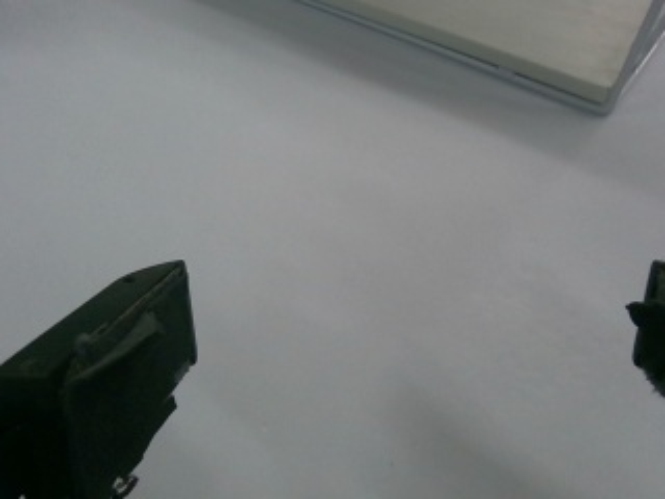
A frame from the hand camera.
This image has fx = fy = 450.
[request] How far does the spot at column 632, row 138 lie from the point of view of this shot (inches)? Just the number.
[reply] 8.5
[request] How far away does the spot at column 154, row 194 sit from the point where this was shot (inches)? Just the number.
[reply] 8.7
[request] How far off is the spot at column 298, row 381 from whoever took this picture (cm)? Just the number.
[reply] 16.2
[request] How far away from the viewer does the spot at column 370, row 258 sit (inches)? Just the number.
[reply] 7.4
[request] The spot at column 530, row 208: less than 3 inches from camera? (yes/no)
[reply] No
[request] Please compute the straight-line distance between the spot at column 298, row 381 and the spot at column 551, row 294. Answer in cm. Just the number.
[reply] 10.2
